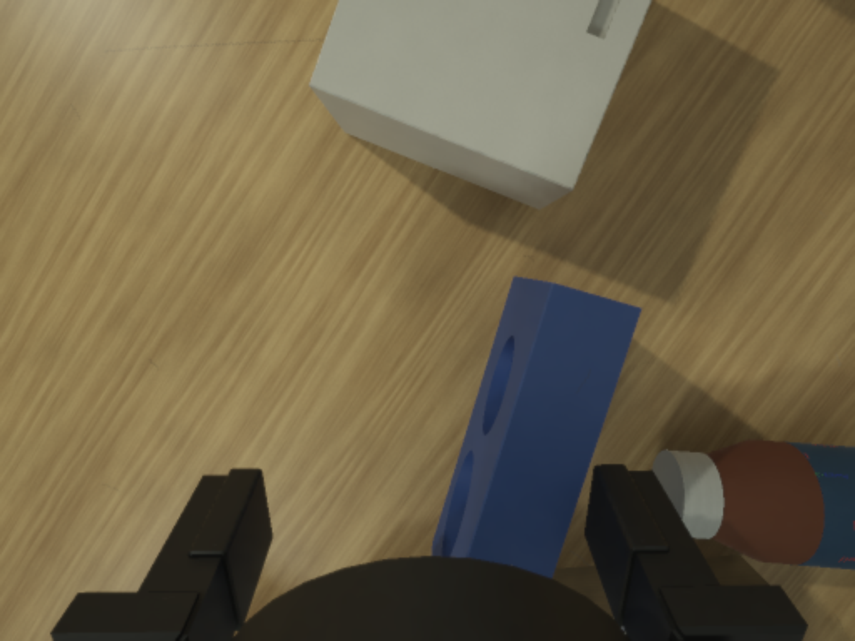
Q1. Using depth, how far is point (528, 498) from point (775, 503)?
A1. 0.097 m

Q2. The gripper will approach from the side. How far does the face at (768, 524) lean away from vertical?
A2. 68°

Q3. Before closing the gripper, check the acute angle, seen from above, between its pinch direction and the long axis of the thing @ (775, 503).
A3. 4°

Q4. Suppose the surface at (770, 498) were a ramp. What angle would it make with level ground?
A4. 32°

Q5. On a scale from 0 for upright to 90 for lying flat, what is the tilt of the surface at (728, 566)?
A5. 0°

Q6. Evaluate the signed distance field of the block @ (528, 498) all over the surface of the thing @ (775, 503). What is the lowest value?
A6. 0.047 m

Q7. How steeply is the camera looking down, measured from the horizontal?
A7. 84°

